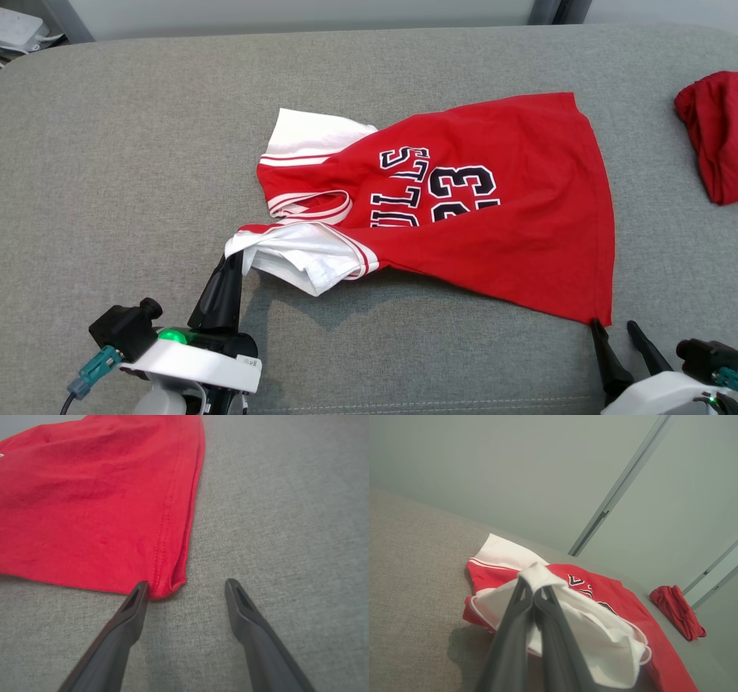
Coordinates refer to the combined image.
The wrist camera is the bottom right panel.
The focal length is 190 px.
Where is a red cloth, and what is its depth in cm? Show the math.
Pixel: (678, 611)
Edge pixels: (670, 621), (688, 605)
Size in the image = √((688 − 670)² + (621 − 605)²) = 24 px
True size ≈ 6.0 cm
Distance = focal length × true size ÷ size in the image = 190 × 6.0 ÷ 24 = 47.5 cm
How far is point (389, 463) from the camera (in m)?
0.551
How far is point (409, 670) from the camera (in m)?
0.141
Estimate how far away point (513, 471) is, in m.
0.641
